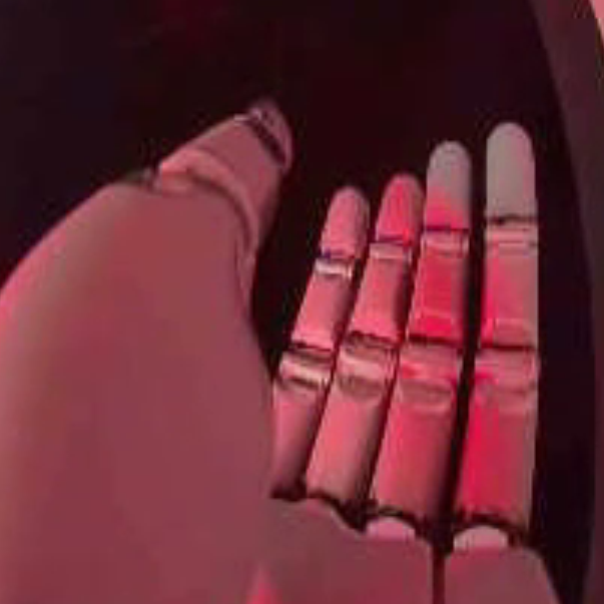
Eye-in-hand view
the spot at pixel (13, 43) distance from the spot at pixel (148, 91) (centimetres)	54
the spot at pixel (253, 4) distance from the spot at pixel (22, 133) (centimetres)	58
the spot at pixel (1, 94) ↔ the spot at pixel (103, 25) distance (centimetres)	32
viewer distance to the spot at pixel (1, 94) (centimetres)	80
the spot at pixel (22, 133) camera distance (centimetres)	76
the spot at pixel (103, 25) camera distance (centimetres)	80
